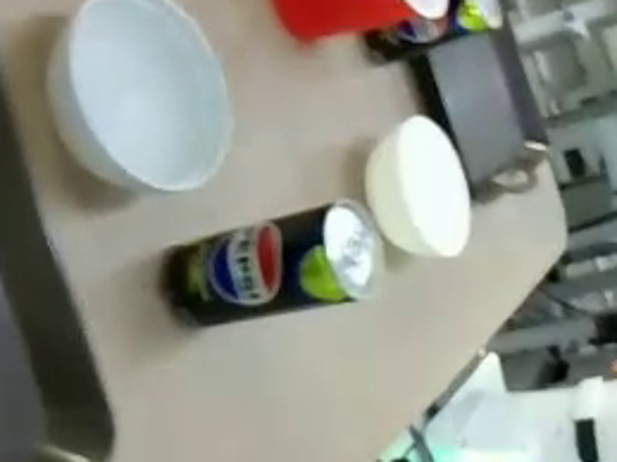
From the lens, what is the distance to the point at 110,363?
0.450 meters

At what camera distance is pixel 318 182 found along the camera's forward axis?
0.656 m

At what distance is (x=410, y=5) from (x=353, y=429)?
12.13 inches

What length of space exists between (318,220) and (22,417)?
0.176m

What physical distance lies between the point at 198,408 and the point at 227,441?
1.28 inches

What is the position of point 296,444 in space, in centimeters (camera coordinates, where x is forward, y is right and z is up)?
(57.0, -0.6, -14.3)

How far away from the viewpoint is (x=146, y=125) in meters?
0.475

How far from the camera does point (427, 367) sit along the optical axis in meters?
0.736

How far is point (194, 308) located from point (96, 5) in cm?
17.8

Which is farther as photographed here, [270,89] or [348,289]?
[270,89]

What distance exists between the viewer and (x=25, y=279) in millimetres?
396

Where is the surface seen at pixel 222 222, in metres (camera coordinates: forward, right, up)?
(0.544, -0.054, 0.005)

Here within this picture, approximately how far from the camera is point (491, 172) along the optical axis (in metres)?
0.885

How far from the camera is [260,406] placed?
1.801 feet

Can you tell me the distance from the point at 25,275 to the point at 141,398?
109mm

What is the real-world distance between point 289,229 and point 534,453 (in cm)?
69.4

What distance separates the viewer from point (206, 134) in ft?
1.597

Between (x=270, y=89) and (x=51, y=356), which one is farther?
(x=270, y=89)

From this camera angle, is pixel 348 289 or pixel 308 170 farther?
pixel 308 170

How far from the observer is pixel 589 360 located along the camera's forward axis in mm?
2460

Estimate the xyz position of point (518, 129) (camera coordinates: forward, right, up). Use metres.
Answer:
(0.962, 0.240, 0.113)
